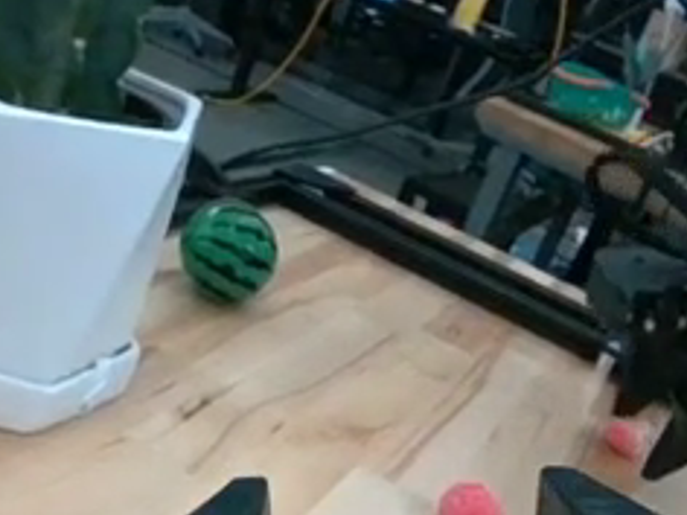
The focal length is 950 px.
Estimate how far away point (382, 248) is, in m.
0.804
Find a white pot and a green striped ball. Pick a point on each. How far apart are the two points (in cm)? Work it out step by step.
White pot: pixel (16, 199), depth ~ 35.3 cm
Green striped ball: pixel (228, 240), depth ~ 57.9 cm
Offset across the image ~ 6.0 cm
Depth offset = 57.9 - 35.3 = 22.6 cm
Distance = sqrt(offset across the image**2 + depth offset**2) = sqrt(6.0**2 + 22.6**2) = 23.4 cm
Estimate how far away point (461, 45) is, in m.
3.622
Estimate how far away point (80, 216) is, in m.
0.364
